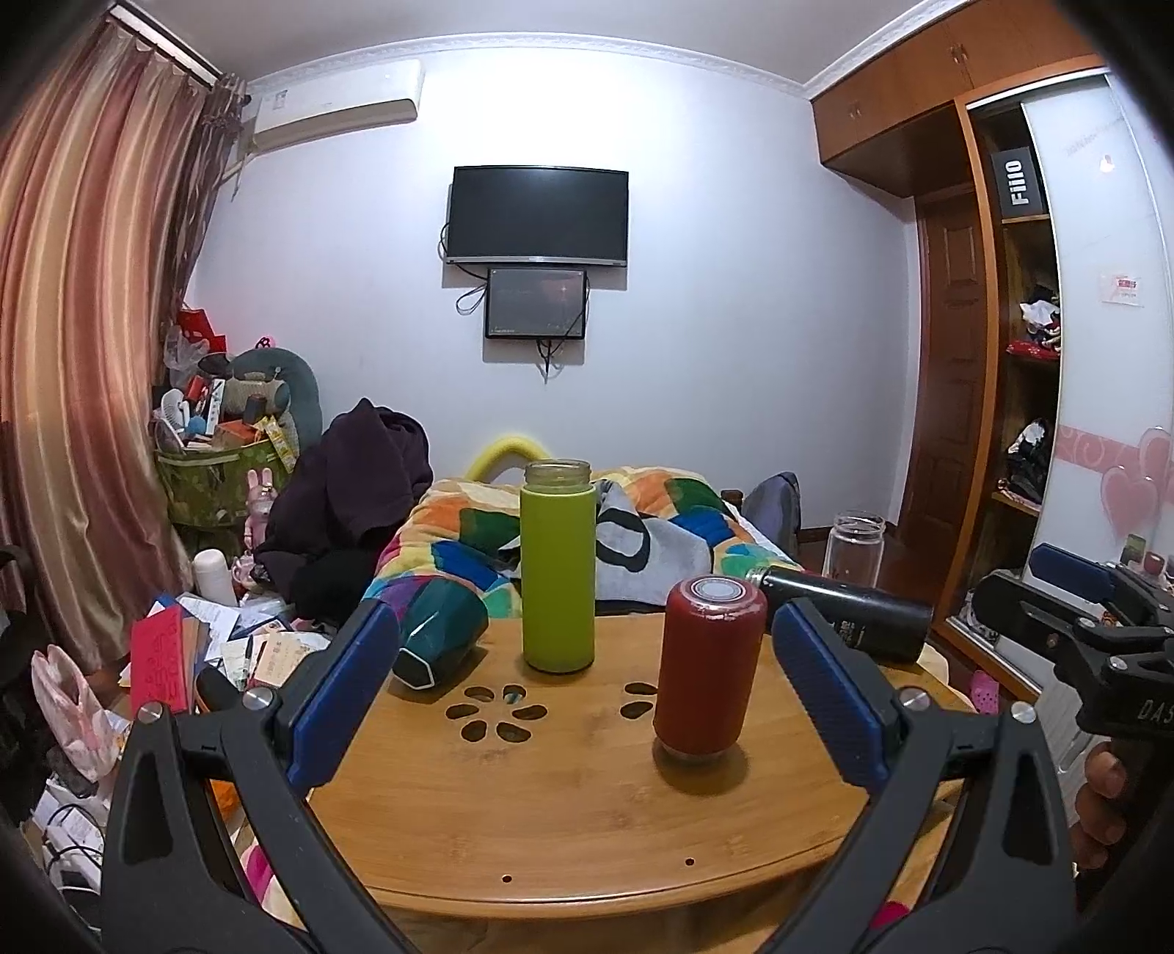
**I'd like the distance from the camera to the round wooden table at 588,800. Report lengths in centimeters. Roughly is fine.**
23 centimeters

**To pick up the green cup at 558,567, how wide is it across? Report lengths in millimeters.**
62 millimeters

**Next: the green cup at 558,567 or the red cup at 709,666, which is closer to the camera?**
the red cup

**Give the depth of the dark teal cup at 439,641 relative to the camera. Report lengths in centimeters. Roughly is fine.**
32 centimeters

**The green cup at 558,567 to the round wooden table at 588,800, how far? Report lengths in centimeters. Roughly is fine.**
18 centimeters

